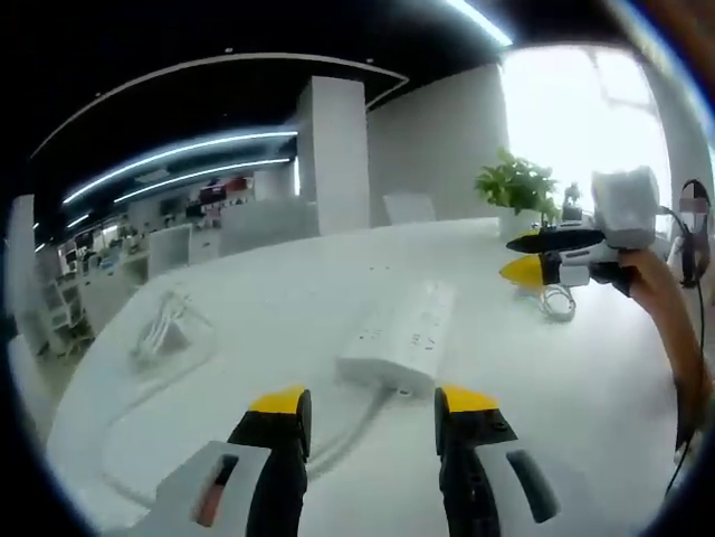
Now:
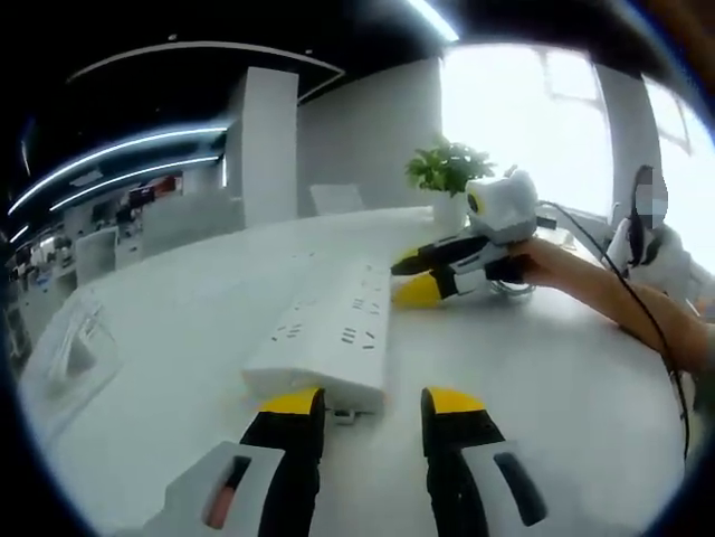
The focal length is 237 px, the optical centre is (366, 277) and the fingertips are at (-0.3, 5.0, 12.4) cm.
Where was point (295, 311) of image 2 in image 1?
[376, 317]
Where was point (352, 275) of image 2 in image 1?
[423, 289]
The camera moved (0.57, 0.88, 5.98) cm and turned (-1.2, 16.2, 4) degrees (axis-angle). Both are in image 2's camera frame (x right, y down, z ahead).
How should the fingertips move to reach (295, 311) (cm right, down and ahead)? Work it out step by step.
Match in image 1: (376, 317)
Lens distortion: too large to triangulate
Depth by eye ≈ 16.4 cm
Right of the camera ≈ -5.1 cm
Down from the camera ≈ 2.4 cm
Offset = (right, down, depth) − fingertips = (-5.1, 2.4, 16.4) − (-0.3, 5.0, 12.4) = (-4.8, -2.6, 4.0) cm
Would the fingertips close on that exact spot? no
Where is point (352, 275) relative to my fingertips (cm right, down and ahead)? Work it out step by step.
Match in image 1: (423, 289)
Lens distortion: small
Corrected for the turn = (423, 289) rotated by (1.2, -16.2, -4) degrees = (355, 282)
Disparity in y = 282 − 275 = 7 px, too small to triangulate
Depth by eye ≈ 22.6 cm
Right of the camera = (x − centre x) × depth / focal length = (352 − 366) × 22.6 / 237 = -1.3 cm
Down from the camera = (y − centre y) × depth / focal length = (275 − 277) × 22.6 / 237 = -0.2 cm
Offset = (right, down, depth) − fingertips = (-1.3, -0.2, 22.6) − (-0.3, 5.0, 12.4) = (-1.0, -5.2, 10.2) cm
Would the fingertips close on that exact spot? no
